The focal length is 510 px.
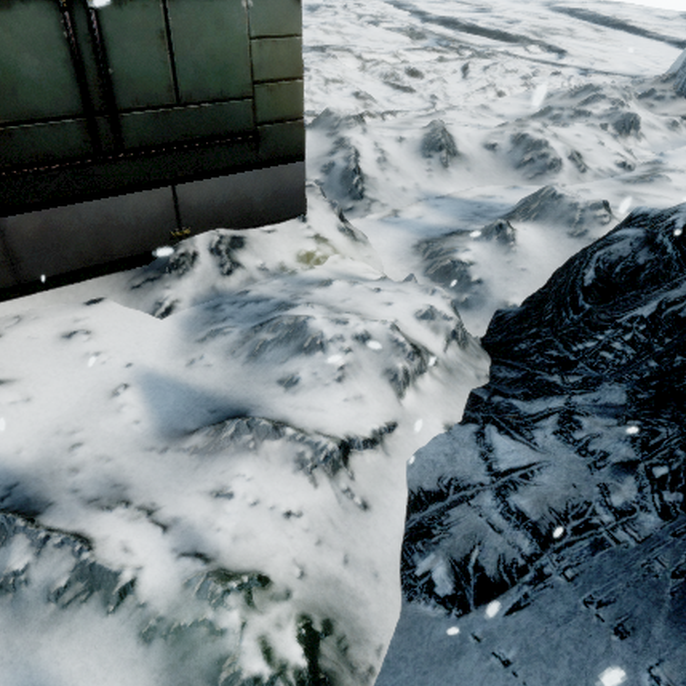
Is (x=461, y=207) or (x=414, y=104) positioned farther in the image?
(x=414, y=104)

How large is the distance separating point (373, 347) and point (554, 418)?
57.2 inches

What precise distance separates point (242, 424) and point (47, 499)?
1.38 meters

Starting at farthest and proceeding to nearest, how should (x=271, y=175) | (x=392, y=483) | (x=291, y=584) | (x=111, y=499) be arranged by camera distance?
(x=271, y=175) > (x=392, y=483) > (x=111, y=499) > (x=291, y=584)

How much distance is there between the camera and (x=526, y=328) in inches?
215

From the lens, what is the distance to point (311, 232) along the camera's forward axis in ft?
21.7

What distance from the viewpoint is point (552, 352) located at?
475 centimetres

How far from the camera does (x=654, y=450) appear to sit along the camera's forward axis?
3.50 metres

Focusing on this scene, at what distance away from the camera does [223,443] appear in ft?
11.3

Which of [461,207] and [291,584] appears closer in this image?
[291,584]

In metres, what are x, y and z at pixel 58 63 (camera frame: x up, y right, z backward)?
(2.54, -2.59, -4.39)

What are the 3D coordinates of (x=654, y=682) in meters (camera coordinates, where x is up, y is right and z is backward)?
(-1.63, 1.48, -2.64)

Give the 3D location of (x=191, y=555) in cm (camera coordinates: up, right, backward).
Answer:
(-119, -86, -280)

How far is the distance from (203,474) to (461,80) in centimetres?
1670

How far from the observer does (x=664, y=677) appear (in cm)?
264

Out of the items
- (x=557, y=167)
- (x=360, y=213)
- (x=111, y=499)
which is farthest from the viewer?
(x=557, y=167)

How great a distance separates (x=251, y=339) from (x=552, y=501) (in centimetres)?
265

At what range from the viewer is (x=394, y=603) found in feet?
10.4

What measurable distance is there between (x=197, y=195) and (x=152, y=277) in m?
1.08

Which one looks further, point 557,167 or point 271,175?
point 557,167

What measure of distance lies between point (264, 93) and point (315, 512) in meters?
4.71

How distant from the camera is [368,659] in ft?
9.50

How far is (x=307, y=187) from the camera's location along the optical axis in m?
7.29
